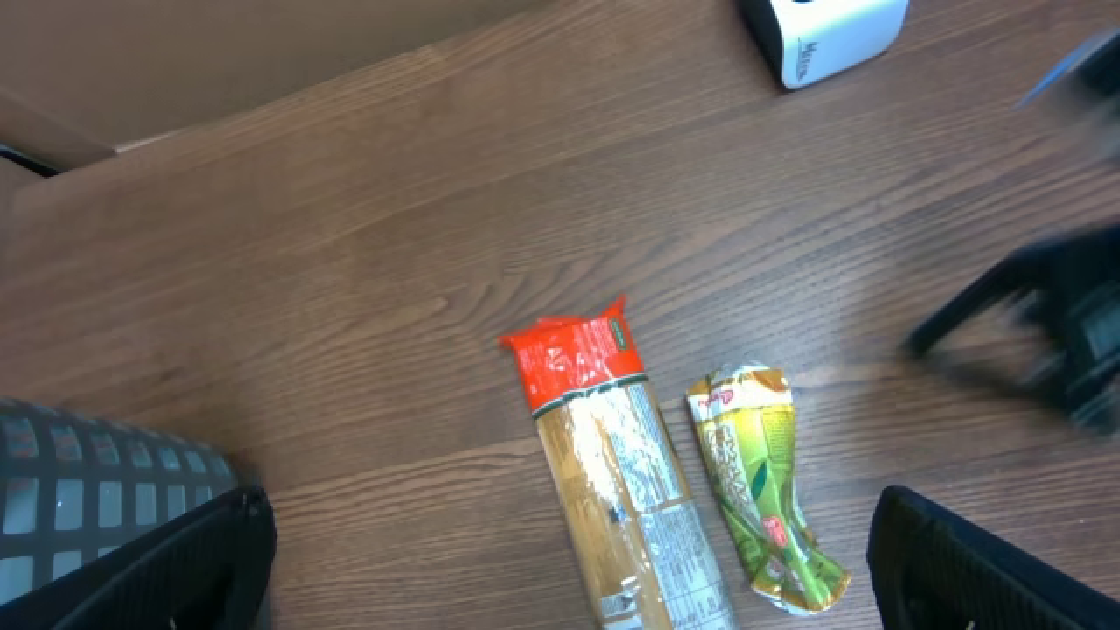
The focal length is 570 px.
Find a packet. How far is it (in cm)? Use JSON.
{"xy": [639, 541], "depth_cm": 33.7}
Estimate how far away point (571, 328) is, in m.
0.385
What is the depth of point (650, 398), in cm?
37.1
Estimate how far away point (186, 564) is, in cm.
7.5
